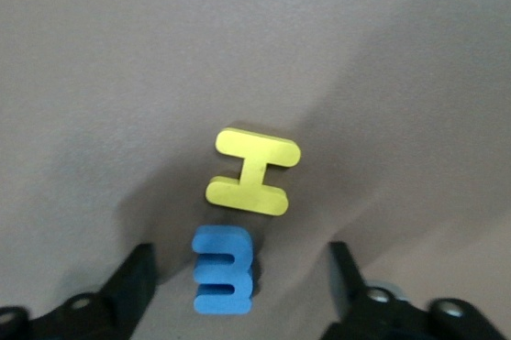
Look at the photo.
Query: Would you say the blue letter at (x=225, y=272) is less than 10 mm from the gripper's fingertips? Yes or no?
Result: No
